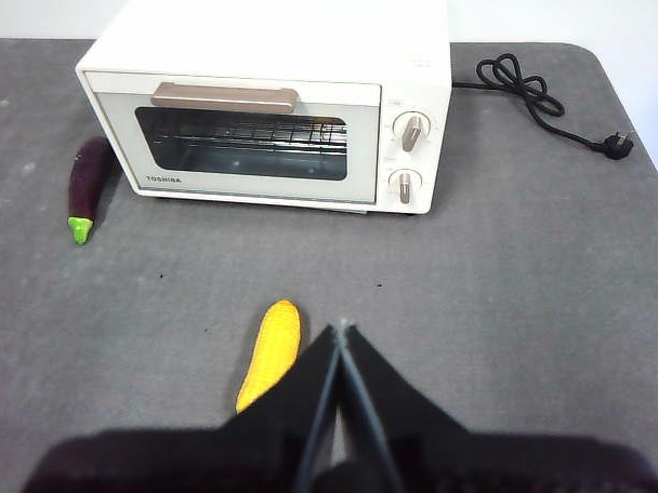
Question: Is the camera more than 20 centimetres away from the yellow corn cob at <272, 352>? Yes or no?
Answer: yes

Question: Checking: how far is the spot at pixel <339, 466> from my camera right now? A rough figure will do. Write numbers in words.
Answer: eleven centimetres

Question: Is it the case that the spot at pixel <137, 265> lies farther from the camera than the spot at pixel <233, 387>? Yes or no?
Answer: yes

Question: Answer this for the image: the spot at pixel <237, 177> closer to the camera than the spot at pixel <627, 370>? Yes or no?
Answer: no

